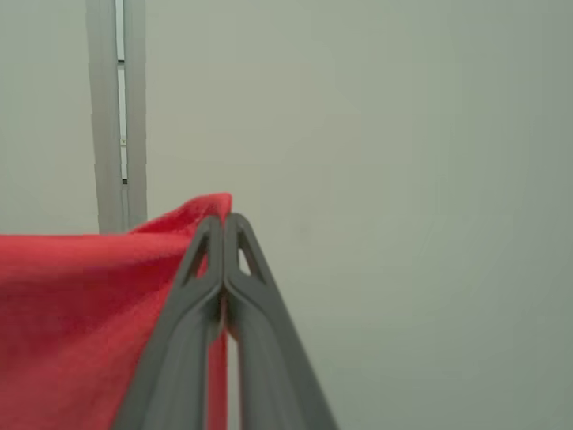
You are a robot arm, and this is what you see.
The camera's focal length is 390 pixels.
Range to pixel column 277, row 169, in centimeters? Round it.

62 centimeters

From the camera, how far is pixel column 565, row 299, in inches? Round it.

30 inches

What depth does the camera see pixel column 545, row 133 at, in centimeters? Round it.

65 centimeters

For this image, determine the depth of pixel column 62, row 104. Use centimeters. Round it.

53 centimeters

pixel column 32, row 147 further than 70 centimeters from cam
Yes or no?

no

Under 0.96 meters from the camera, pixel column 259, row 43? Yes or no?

yes

